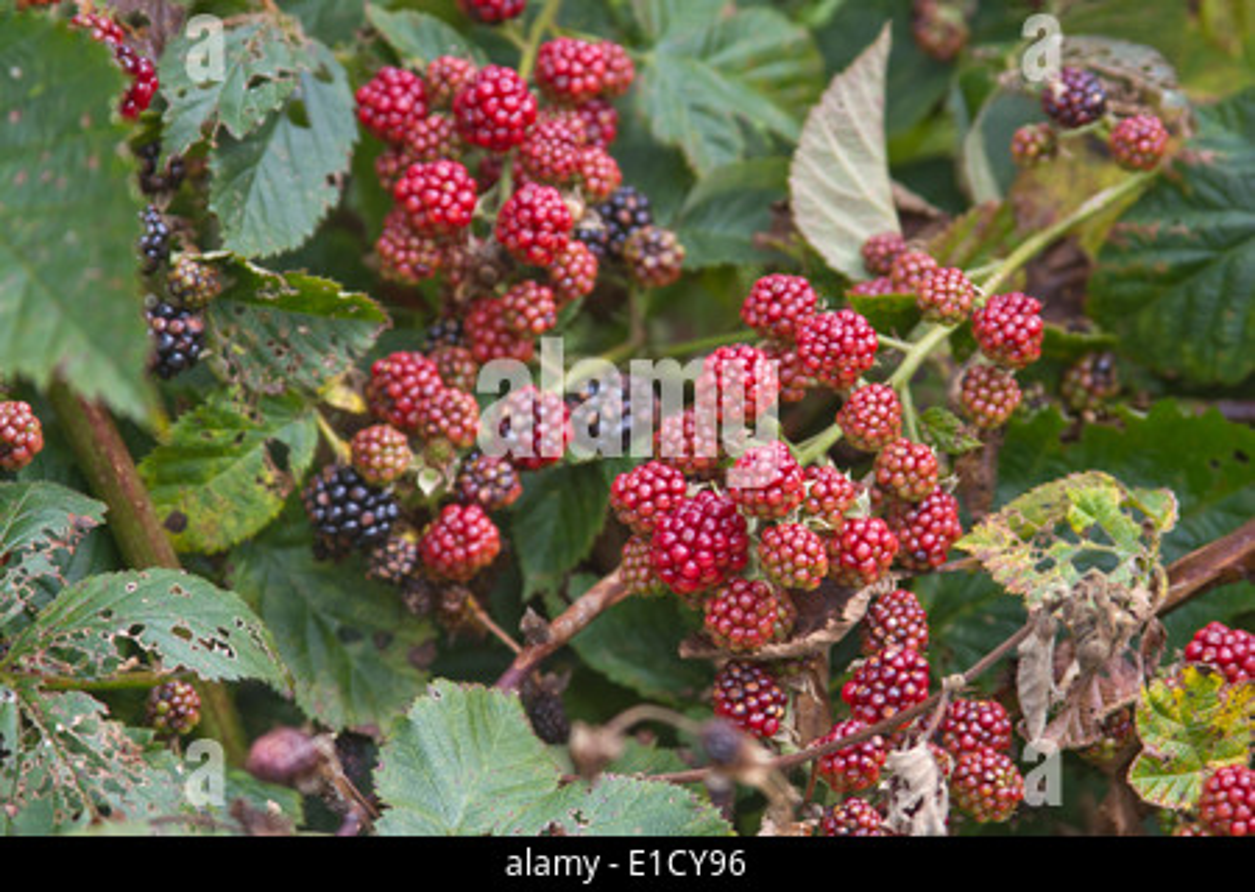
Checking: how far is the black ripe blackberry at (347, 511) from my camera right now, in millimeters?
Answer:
400
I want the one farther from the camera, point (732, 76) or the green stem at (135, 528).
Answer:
point (732, 76)
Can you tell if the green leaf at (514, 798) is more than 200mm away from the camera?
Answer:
Yes.
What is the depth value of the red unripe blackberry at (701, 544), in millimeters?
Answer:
364
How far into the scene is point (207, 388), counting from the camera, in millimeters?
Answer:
417
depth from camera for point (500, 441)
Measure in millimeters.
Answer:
409
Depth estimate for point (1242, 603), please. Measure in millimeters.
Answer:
416
